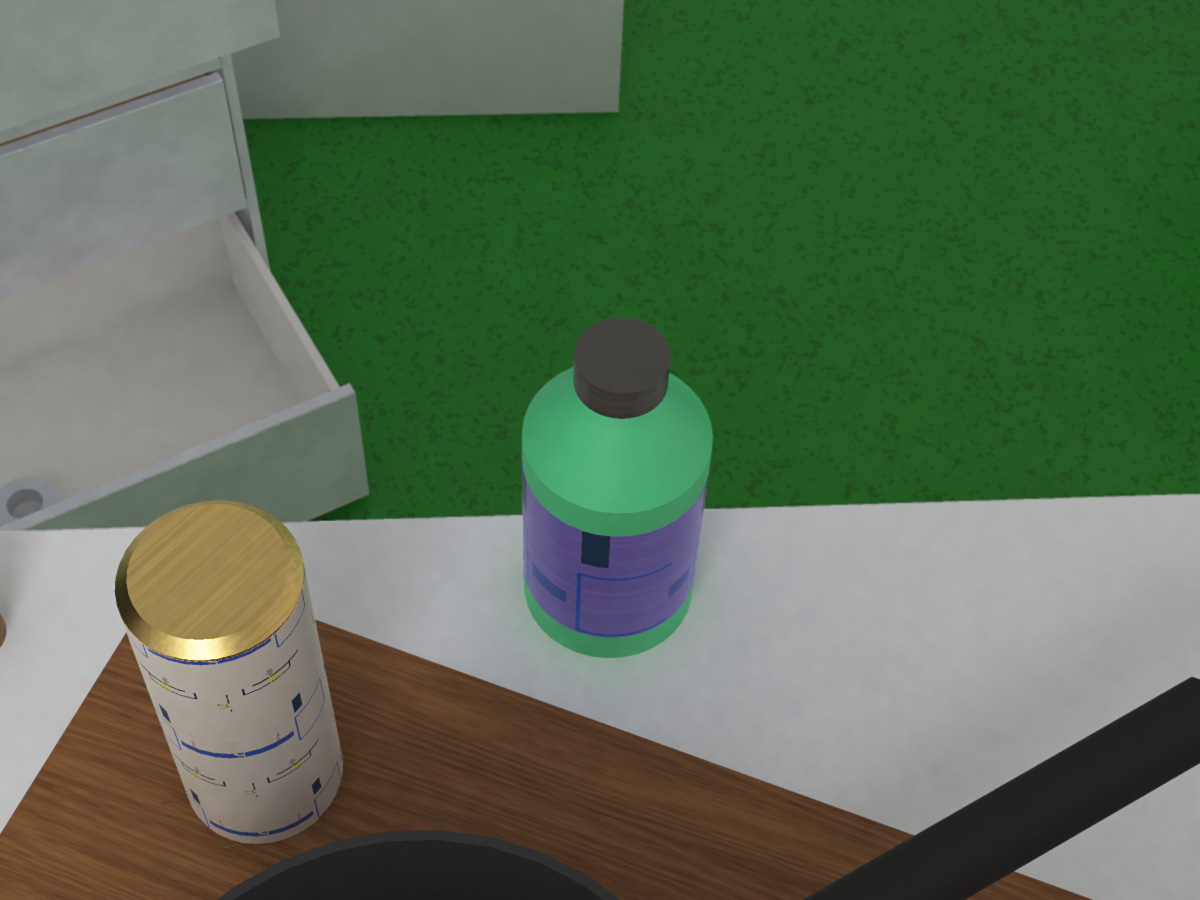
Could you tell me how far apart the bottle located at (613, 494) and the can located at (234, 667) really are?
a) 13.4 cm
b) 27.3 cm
a
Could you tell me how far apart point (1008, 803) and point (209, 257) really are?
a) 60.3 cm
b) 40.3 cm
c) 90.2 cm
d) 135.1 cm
d
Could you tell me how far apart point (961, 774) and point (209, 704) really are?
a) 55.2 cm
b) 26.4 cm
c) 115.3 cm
b
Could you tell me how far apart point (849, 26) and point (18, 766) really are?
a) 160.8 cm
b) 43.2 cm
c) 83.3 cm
a
